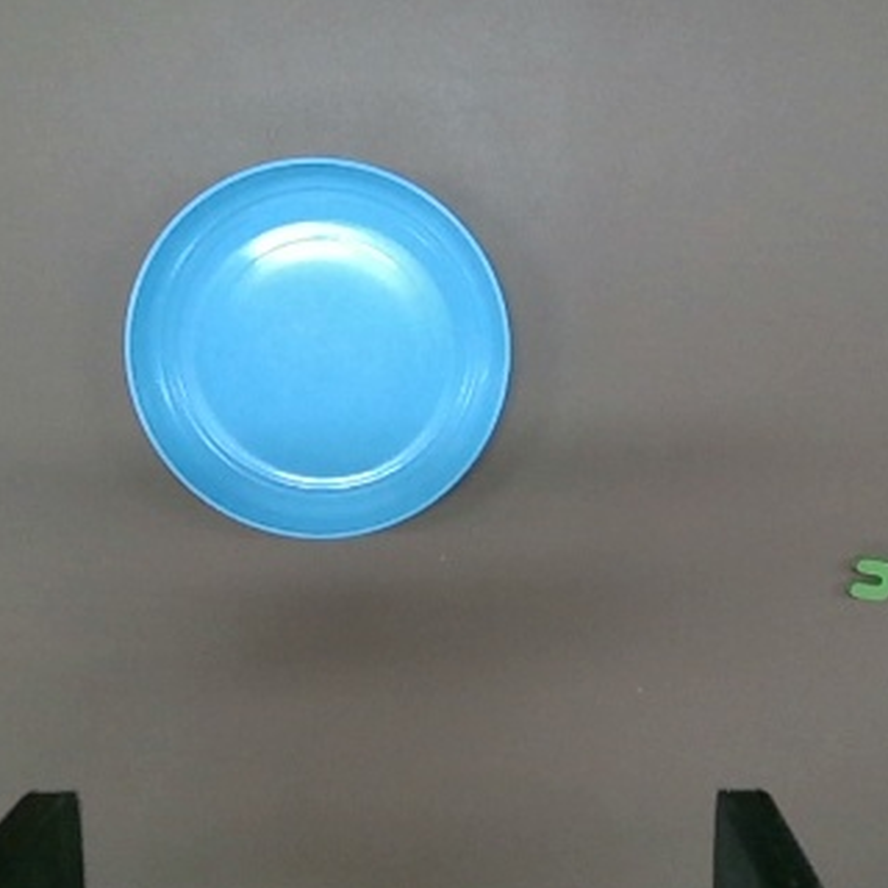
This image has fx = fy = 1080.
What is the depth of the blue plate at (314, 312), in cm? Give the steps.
True span: about 19.9 cm
Edges: (126, 348), (509, 348)
Apparent span = 509 - 126 = 383 px
Depth = focal length * true span / apparent span = 1080 * 19.9 / 383 = 56.1 cm
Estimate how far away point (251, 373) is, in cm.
57.4
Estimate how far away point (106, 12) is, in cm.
55.1
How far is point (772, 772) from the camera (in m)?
0.630
